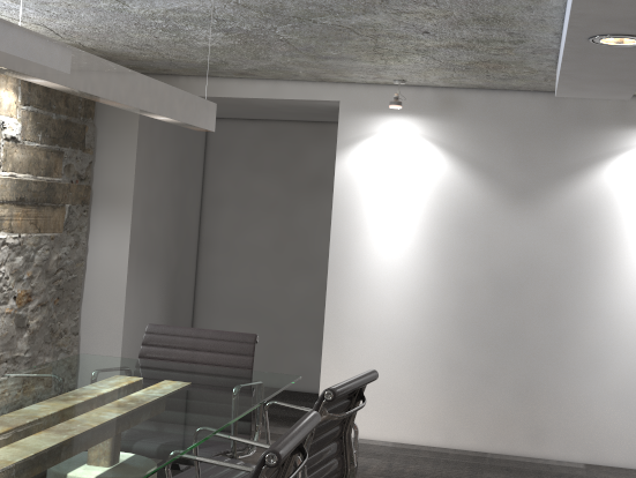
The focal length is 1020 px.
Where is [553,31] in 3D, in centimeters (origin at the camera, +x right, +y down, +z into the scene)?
(97, -85, 417)

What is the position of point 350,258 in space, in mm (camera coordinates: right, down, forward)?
(198, 114, 6242)

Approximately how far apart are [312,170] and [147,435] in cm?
502

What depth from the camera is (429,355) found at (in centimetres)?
615

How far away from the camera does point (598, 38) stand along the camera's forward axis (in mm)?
3499

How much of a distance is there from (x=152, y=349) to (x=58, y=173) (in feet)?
7.44

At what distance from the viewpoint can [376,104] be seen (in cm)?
620

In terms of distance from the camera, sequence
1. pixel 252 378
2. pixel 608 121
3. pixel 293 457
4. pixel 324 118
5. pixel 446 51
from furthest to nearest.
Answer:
pixel 324 118
pixel 608 121
pixel 446 51
pixel 252 378
pixel 293 457

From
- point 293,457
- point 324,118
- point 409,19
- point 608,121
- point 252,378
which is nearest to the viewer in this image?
point 293,457

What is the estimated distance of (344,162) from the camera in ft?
20.5

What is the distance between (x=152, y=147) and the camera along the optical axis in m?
6.79

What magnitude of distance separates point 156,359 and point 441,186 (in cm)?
253

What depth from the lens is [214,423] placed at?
3.00 metres

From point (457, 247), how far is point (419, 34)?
196 centimetres

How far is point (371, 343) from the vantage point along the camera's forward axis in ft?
20.4

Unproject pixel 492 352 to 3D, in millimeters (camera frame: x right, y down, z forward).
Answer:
(1031, 670, 6072)

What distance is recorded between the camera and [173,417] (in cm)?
304

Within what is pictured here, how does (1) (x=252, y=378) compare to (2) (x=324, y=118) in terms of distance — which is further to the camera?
(2) (x=324, y=118)

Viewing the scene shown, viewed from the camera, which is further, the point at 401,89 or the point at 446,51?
the point at 401,89

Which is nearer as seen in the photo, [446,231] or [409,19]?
[409,19]

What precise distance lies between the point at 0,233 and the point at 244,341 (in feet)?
6.61

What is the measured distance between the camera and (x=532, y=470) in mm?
5716

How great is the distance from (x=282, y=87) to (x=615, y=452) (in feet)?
9.63
